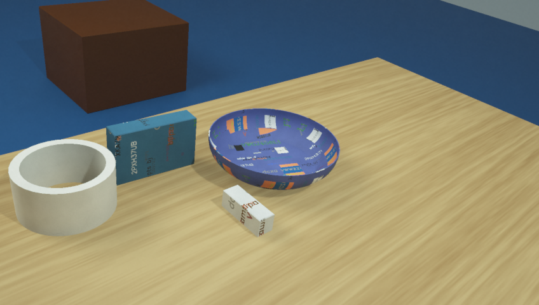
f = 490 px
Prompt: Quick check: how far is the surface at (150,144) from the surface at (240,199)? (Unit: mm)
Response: 116

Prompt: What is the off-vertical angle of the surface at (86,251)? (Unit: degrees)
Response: 90

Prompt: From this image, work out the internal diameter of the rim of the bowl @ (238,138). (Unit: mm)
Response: 152

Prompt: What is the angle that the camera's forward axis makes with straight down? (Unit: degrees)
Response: 59

